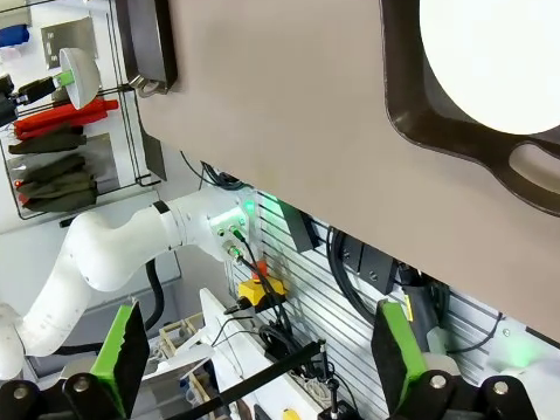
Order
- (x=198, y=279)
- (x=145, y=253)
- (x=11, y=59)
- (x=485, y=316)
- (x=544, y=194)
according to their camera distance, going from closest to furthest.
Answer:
(x=544, y=194) < (x=485, y=316) < (x=145, y=253) < (x=11, y=59) < (x=198, y=279)

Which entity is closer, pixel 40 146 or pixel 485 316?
pixel 485 316

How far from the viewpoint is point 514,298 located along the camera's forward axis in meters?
0.289

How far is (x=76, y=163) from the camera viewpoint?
4.237 meters

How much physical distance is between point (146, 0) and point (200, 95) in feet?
0.858

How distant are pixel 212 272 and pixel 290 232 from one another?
11.875 ft

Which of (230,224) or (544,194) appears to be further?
(230,224)

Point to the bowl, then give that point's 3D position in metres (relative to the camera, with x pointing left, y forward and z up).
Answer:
(513, 25), at (-0.120, 0.179, 0.092)

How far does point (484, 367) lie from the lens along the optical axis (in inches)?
19.88

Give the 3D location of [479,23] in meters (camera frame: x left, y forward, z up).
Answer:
(-0.108, 0.195, 0.098)

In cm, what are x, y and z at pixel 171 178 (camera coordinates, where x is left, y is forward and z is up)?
(126.4, 482.3, 36.6)

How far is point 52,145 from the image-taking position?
3944 mm

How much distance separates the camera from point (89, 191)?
4289 millimetres

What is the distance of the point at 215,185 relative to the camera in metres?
0.979

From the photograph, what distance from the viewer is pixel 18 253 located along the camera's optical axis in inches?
166.17

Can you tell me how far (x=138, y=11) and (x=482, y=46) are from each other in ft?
2.568

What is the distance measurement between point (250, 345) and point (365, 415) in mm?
366

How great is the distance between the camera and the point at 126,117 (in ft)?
14.696
